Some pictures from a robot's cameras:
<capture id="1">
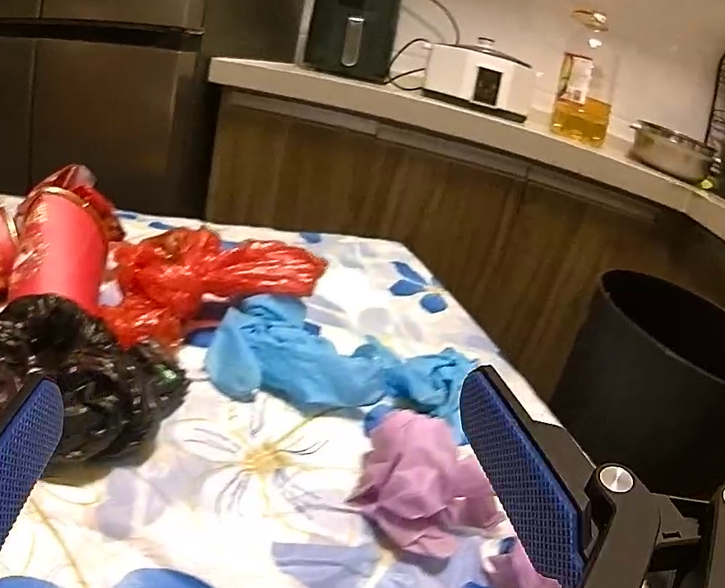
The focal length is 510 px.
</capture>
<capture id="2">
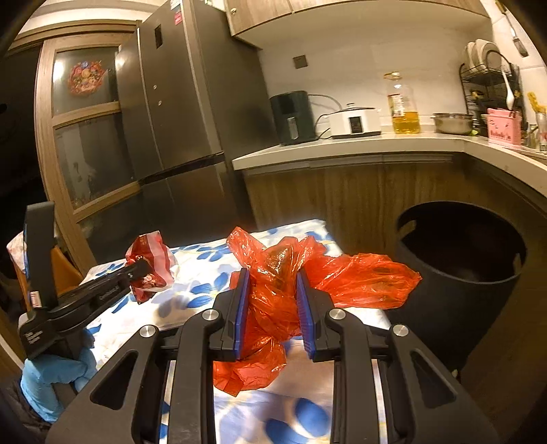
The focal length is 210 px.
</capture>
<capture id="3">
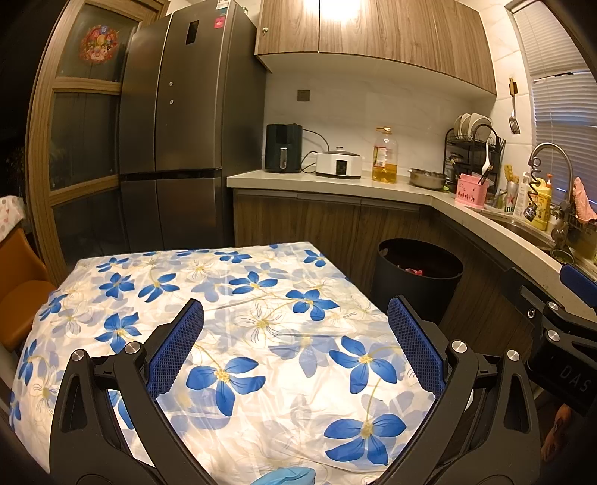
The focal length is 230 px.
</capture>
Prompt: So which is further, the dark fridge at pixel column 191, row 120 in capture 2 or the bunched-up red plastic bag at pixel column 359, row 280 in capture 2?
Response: The dark fridge.

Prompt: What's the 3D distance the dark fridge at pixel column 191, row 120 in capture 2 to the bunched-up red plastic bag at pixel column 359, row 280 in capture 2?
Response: 89.8 centimetres.

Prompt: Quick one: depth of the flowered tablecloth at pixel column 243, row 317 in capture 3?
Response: 36.1 centimetres.

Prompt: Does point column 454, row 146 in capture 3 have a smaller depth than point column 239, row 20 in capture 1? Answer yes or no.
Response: No.

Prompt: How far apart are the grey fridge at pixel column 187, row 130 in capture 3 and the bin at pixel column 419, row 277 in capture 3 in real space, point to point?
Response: 102.9 centimetres.

